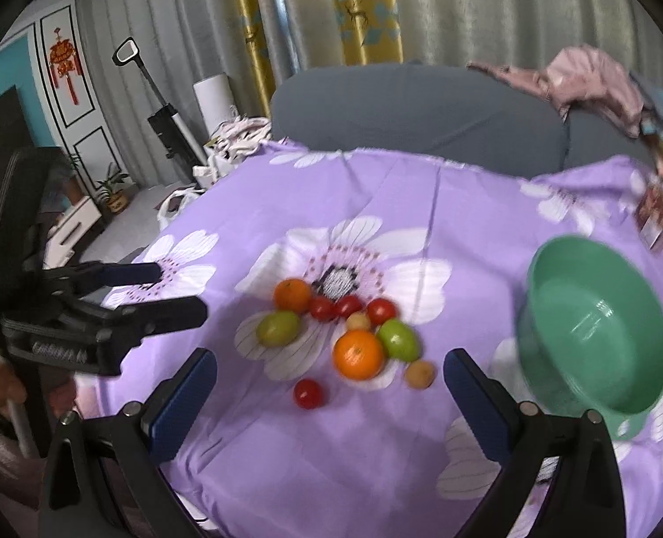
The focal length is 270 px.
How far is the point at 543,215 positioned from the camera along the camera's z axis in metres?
0.341

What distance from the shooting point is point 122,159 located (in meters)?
1.695

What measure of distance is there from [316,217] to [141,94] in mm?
1843

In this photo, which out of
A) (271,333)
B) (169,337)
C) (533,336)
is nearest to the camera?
(533,336)

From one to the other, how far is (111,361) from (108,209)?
2.359 m

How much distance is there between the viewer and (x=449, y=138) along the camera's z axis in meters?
0.500

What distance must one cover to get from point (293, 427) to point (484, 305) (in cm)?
21.0

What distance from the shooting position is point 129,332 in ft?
0.301

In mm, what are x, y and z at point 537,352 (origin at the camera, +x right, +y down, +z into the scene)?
(157, 63, 155)

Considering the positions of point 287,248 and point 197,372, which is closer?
point 197,372

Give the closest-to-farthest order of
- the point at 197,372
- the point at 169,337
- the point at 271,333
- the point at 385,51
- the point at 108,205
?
1. the point at 197,372
2. the point at 271,333
3. the point at 169,337
4. the point at 385,51
5. the point at 108,205

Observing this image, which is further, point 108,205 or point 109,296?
point 108,205

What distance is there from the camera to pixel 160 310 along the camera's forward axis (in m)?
0.115

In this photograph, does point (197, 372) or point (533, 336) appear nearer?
point (197, 372)

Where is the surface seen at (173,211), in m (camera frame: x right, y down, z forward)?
(-0.474, -0.175, 0.704)

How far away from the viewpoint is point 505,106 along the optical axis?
40.5 cm

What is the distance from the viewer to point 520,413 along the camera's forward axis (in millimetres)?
60

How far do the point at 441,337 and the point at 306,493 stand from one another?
18.2cm

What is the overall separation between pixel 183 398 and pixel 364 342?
0.165 m

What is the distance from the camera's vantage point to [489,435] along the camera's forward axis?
0.064 m

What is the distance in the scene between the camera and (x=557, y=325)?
0.703ft

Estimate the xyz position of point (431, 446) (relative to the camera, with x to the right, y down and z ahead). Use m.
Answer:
(0.078, 0.139, 0.170)

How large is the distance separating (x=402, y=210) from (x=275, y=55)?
3.082ft
